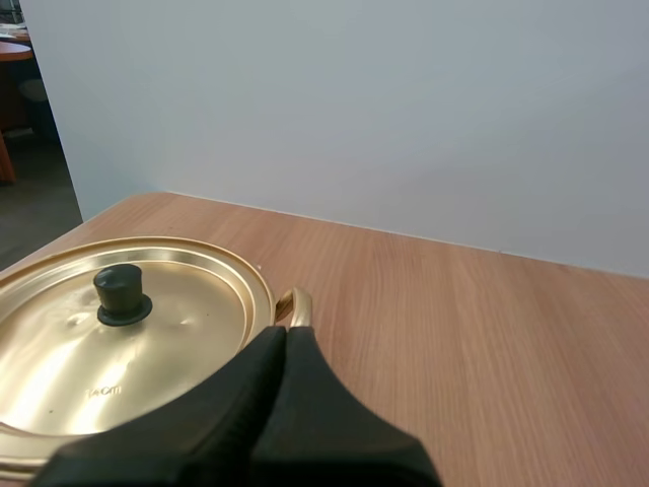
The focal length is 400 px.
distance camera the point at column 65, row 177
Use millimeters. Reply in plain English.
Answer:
The range from the camera to the point at column 65, row 177 is 2308 mm.
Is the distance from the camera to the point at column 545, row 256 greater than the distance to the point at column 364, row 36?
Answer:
yes
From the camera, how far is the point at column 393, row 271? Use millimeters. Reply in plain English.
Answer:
The depth of the point at column 393, row 271 is 421 mm.
